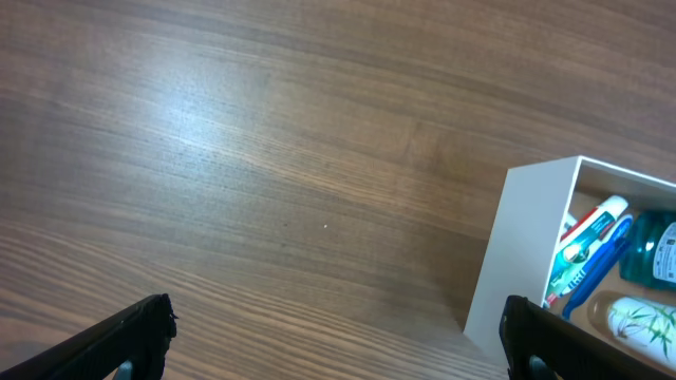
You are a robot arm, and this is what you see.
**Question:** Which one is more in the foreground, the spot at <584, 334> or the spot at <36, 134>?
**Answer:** The spot at <584, 334>

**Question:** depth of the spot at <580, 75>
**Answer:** 380 millimetres

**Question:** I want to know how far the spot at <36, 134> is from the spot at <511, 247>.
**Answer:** 487 millimetres

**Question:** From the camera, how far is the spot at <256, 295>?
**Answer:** 353 millimetres

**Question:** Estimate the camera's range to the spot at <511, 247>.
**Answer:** 319 millimetres

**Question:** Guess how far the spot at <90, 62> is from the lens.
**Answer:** 355 millimetres

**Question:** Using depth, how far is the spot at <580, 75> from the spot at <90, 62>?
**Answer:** 531 millimetres

